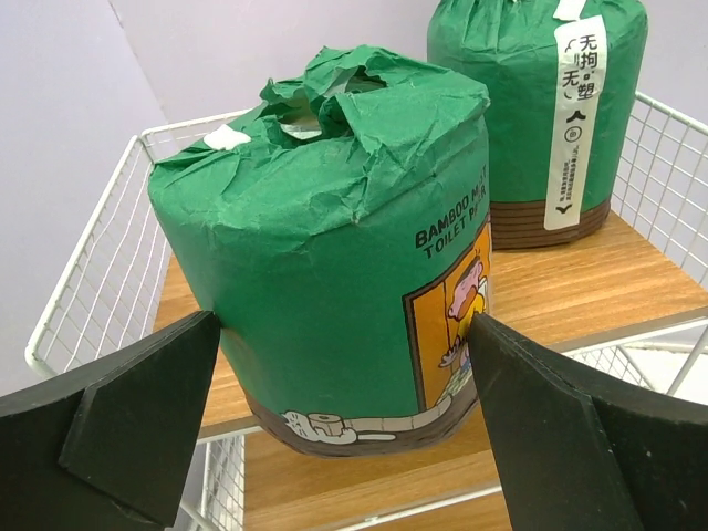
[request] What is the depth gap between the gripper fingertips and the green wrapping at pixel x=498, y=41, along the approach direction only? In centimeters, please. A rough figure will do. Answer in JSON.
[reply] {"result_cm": 12}
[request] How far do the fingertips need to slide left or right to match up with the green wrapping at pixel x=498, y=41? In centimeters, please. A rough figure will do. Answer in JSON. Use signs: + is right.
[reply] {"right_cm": 7}
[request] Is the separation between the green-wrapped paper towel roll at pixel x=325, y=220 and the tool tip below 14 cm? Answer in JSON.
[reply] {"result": true}
